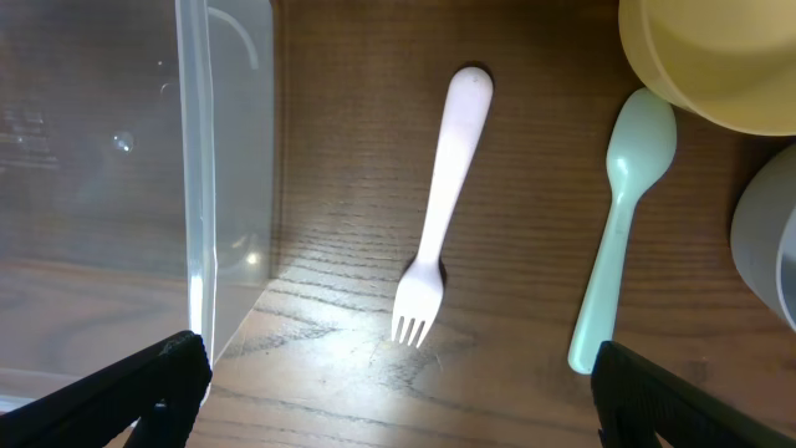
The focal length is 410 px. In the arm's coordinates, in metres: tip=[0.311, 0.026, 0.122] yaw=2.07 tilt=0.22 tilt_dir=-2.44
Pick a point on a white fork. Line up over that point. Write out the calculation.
White fork: at (434, 213)
Going straight down, the gripper lands at: (406, 233)
Offset right in the image ≈ 0.015 m
Offset up in the image ≈ 0.012 m
Image right, in the arm's axes = (cos(yaw), sin(yaw)) = (cos(2.07), sin(2.07)) = (-0.479, 0.878)
Image up, in the arm's axes = (-sin(yaw), cos(yaw)) = (-0.878, -0.479)
Move = offset right × image right + offset up × image up = 0.015 × (-0.479, 0.878) + 0.012 × (-0.878, -0.479) = (-0.018, 0.007) m
Goal = tip + move = (0.311, 0.026) + (-0.018, 0.007) = (0.293, 0.033) m
Distance to move = √((-0.018)² + 0.007²) = 0.019 m
Lined up already (within 0.02 m)? 0.019 < 0.02, so yes
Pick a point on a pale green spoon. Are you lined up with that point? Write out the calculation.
Pale green spoon: at (622, 224)
Going straight down, the gripper lands at: (406, 233)
Offset right in the image ≈ 0.115 m
Offset up in the image ≈ 0.008 m
Image right, in the arm's axes = (cos(yaw), sin(yaw)) = (cos(2.07), sin(2.07)) = (-0.479, 0.878)
Image up, in the arm's axes = (-sin(yaw), cos(yaw)) = (-0.878, -0.479)
Move = offset right × image right + offset up × image up = 0.115 × (-0.479, 0.878) + 0.008 × (-0.878, -0.479) = (-0.062, 0.097) m
Goal = tip + move = (0.311, 0.026) + (-0.062, 0.097) = (0.249, 0.123) m
Distance to move = √((-0.062)² + 0.097²) = 0.115 m
Lined up (within 0.02 m)? 0.115 ≥ 0.02, so no
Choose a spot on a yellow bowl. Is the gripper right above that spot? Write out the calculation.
Yellow bowl: at (720, 62)
Going straight down, the gripper lands at: (406, 233)
Offset right in the image ≈ 0.152 m
Offset up in the image ≈ 0.089 m
Image right, in the arm's axes = (cos(yaw), sin(yaw)) = (cos(2.07), sin(2.07)) = (-0.479, 0.878)
Image up, in the arm's axes = (-sin(yaw), cos(yaw)) = (-0.878, -0.479)
Move = offset right × image right + offset up × image up = 0.152 × (-0.479, 0.878) + 0.089 × (-0.878, -0.479) = (-0.151, 0.091) m
Goal = tip + move = (0.311, 0.026) + (-0.151, 0.091) = (0.160, 0.117) m
Distance to move = √((-0.151)² + 0.091²) = 0.176 m
Lined up (within 0.02 m)? 0.176 ≥ 0.02, so no
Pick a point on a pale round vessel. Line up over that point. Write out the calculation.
Pale round vessel: at (769, 249)
Going straight down, the gripper lands at: (406, 233)
Offset right in the image ≈ 0.160 m
Offset up in the image ≈ 0.005 m (as if seen from straight overhead; perspective puts the point's pixel below the landing spot)
Image right, in the arm's axes = (cos(yaw), sin(yaw)) = (cos(2.07), sin(2.07)) = (-0.479, 0.878)
Image up, in the arm's axes = (-sin(yaw), cos(yaw)) = (-0.878, -0.479)
Move = offset right × image right + offset up × image up = 0.160 × (-0.479, 0.878) + 0.005 × (-0.878, -0.479) = (-0.081, 0.138) m
Goal = tip + move = (0.311, 0.026) + (-0.081, 0.138) = (0.230, 0.164) m
Distance to move = √((-0.081)² + 0.138²) = 0.160 m
Lined up already (within 0.02 m)? 0.160 ≥ 0.02, so no
